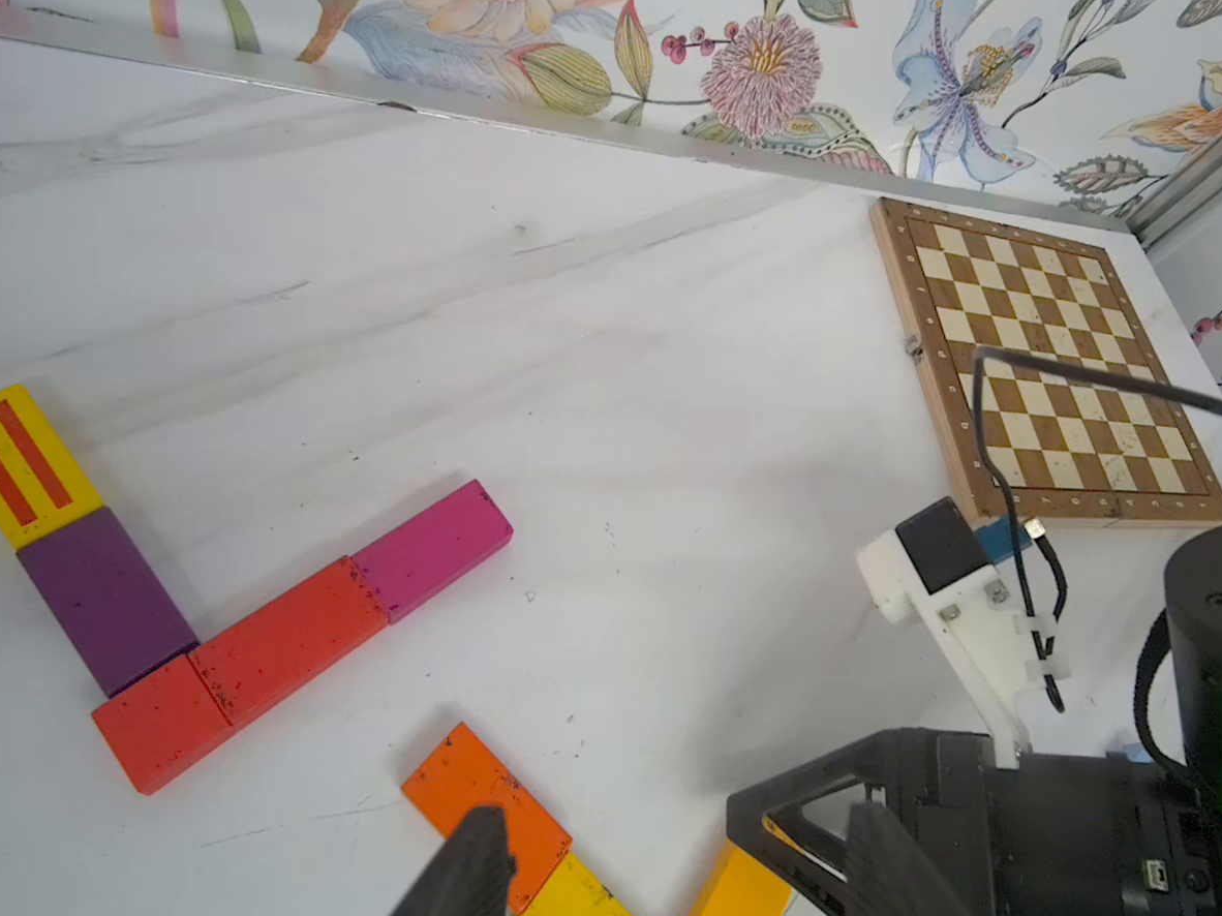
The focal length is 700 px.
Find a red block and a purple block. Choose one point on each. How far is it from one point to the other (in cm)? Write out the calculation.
Red block: at (312, 627), depth ≈ 26.0 cm
Purple block: at (85, 566), depth ≈ 24.3 cm
Offset across the image ≈ 7.5 cm
Depth offset = 26.0 - 24.3 = 1.7 cm
Distance = sqrt(offset across the image^2 + depth offset^2) = sqrt(7.5^2 + 1.7^2) = 7.7 cm
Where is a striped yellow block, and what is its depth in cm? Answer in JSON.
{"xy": [9, 454], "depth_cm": 25.0}
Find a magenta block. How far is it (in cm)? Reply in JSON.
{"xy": [409, 566], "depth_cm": 28.2}
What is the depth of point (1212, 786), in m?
0.17
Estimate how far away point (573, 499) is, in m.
0.34
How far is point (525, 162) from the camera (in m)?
0.42
